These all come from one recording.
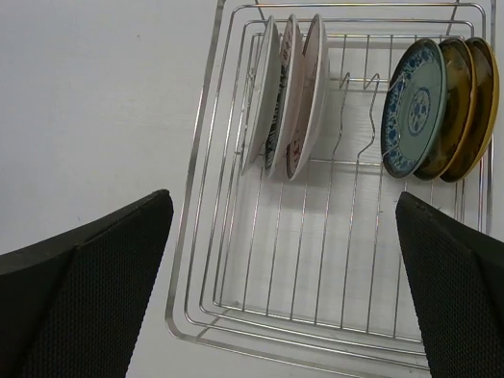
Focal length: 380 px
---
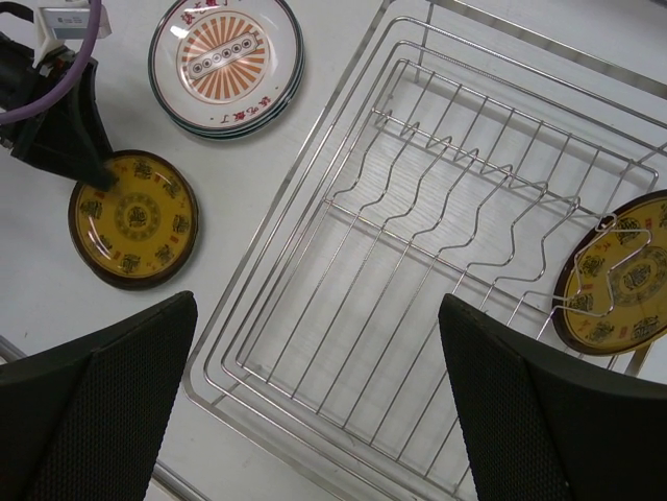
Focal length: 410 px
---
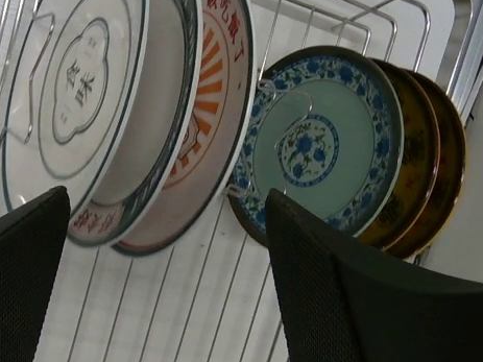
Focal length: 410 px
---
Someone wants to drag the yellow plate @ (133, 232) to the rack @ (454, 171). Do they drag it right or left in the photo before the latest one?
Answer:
right
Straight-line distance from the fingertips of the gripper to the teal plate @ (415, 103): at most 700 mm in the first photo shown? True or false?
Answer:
true
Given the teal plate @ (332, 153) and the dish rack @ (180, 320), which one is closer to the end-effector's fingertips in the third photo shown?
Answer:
teal plate
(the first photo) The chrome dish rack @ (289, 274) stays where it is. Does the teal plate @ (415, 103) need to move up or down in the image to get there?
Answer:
down
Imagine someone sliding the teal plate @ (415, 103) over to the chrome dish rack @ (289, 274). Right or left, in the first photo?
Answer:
left
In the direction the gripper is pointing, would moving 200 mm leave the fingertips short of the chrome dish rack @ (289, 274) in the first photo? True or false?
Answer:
false
